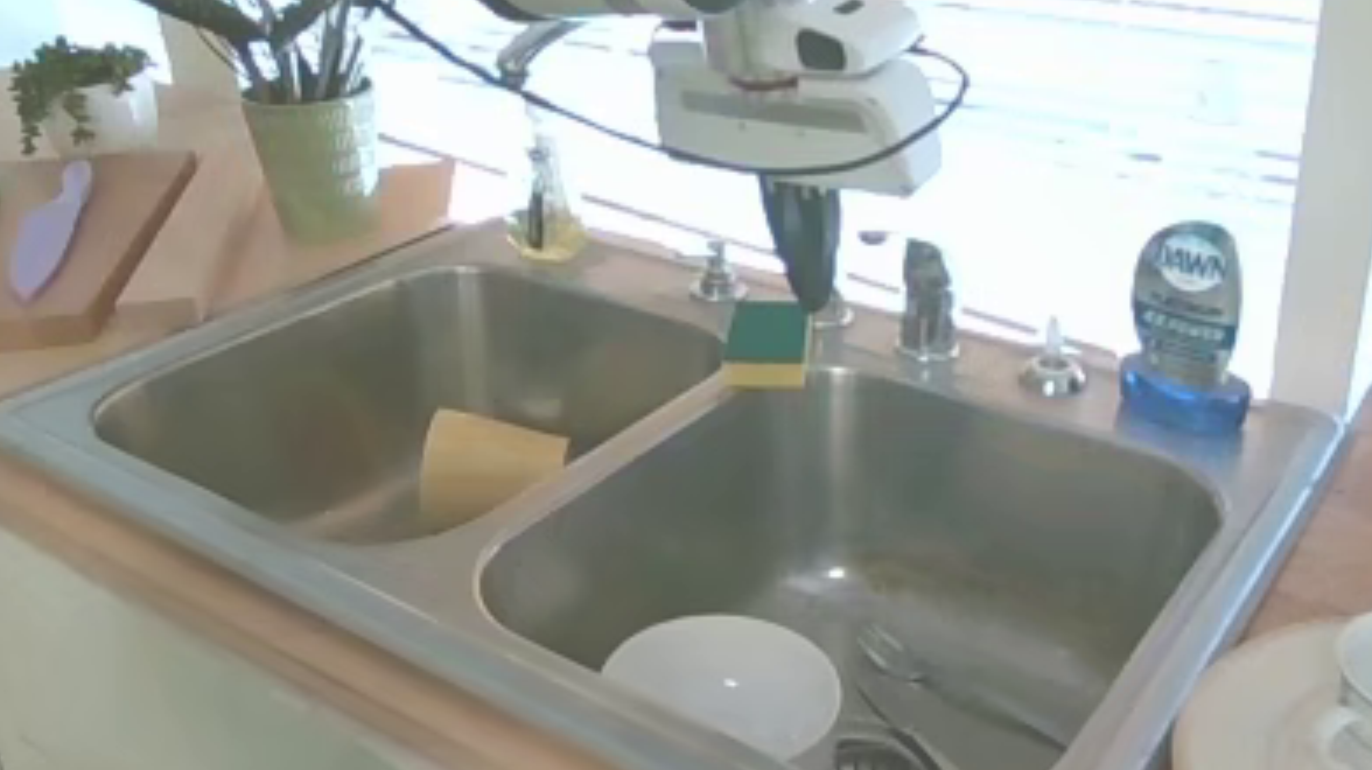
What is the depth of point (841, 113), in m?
0.791
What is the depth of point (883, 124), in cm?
76.5
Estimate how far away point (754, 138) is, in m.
0.843
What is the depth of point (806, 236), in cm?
86.4
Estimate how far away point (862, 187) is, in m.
0.804
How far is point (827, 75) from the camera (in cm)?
76.2
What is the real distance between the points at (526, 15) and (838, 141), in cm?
19.0
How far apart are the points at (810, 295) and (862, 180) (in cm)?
11.2
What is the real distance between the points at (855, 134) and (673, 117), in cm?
14.6
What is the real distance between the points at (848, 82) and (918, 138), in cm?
5.2
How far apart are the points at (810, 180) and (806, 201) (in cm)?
2.3
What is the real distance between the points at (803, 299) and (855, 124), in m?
0.146
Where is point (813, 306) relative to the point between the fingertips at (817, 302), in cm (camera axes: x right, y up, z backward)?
-0.3, -0.3, 1.3
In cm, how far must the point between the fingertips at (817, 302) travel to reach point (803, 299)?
1.4
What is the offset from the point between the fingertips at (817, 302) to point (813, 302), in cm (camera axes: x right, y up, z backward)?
-0.3, 0.0, 1.5
